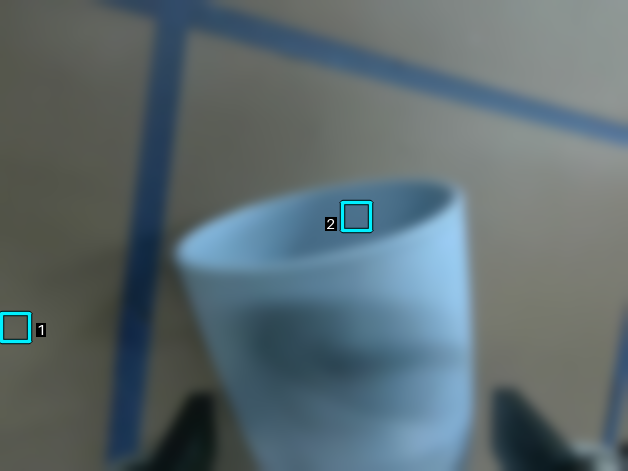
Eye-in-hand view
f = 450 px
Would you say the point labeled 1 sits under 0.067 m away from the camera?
No
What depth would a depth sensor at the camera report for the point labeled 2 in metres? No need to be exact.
0.16
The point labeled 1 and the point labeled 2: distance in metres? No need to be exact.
0.11
